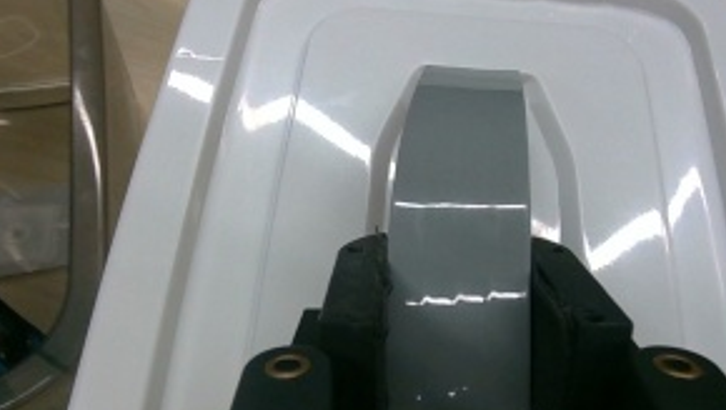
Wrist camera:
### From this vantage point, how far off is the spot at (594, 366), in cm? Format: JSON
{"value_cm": 7.1}

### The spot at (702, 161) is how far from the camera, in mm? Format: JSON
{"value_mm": 156}

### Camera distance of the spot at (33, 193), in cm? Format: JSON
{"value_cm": 31.7}

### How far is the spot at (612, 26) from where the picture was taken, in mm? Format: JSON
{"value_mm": 177}

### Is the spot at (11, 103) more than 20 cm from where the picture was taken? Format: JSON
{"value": true}

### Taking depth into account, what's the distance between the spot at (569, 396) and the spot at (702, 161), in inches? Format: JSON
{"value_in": 4.6}

